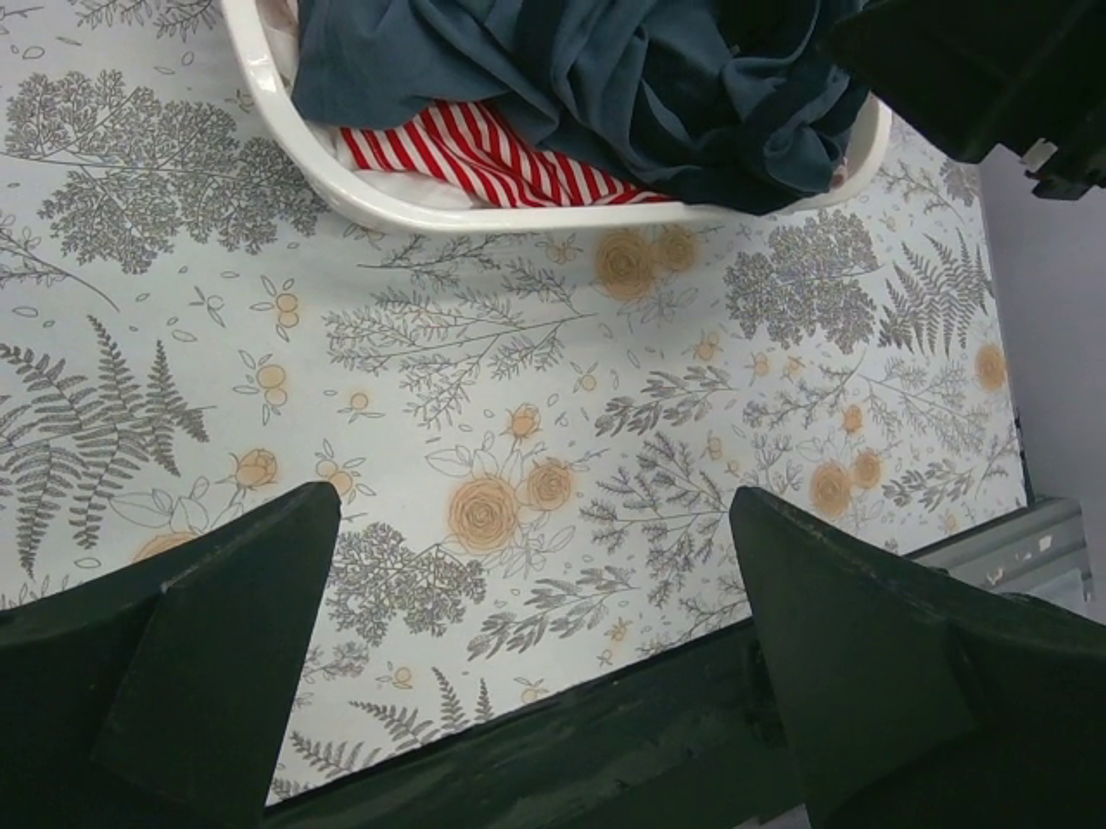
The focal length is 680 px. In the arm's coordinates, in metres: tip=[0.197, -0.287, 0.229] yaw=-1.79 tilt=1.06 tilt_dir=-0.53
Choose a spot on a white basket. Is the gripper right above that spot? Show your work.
White basket: pixel (343, 190)
Where the gripper would land: (336, 495)
Error right in the image ≈ -0.020 m
Error up in the image ≈ 0.114 m
Image right, in the arm's axes = (cos(yaw), sin(yaw)) = (cos(-1.79), sin(-1.79)) = (-0.217, -0.976)
Image up, in the arm's axes = (-sin(yaw), cos(yaw)) = (0.976, -0.217)
Move = error right · image right + error up · image up = -0.020 · (-0.217, -0.976) + 0.114 · (0.976, -0.217) = (0.116, -0.005) m
New position = tip + move = (0.197, -0.287) + (0.116, -0.005) = (0.313, -0.292) m
Length of the move = √(0.116² + (-0.005)²) = 0.116 m
Lined up (within 0.02 m)? 0.116 ≥ 0.02, so no
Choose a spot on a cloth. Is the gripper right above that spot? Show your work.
Cloth: pixel (635, 90)
Where the gripper would land: (336, 495)
Error right in the image ≈ 0.097 m
Error up in the image ≈ 0.176 m
Image right, in the arm's axes = (cos(yaw), sin(yaw)) = (cos(-1.79), sin(-1.79)) = (-0.217, -0.976)
Image up, in the arm's axes = (-sin(yaw), cos(yaw)) = (0.976, -0.217)
Move = error right · image right + error up · image up = 0.097 · (-0.217, -0.976) + 0.176 · (0.976, -0.217) = (0.151, -0.133) m
New position = tip + move = (0.197, -0.287) + (0.151, -0.133) = (0.348, -0.420) m
Length of the move = √(0.151² + (-0.133)²) = 0.201 m
Lined up (within 0.02 m)? 0.201 ≥ 0.02, so no
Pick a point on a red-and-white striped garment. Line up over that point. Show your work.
Red-and-white striped garment: pixel (462, 145)
Where the gripper would land: (336, 495)
Error right in the image ≈ 0.043 m
Error up in the image ≈ 0.167 m
Image right, in the arm's axes = (cos(yaw), sin(yaw)) = (cos(-1.79), sin(-1.79)) = (-0.217, -0.976)
Image up, in the arm's axes = (-sin(yaw), cos(yaw)) = (0.976, -0.217)
Move = error right · image right + error up · image up = 0.043 · (-0.217, -0.976) + 0.167 · (0.976, -0.217) = (0.154, -0.078) m
New position = tip + move = (0.197, -0.287) + (0.154, -0.078) = (0.351, -0.365) m
Length of the move = √(0.154² + (-0.078)²) = 0.173 m
Lined up already (within 0.02 m)? 0.173 ≥ 0.02, so no
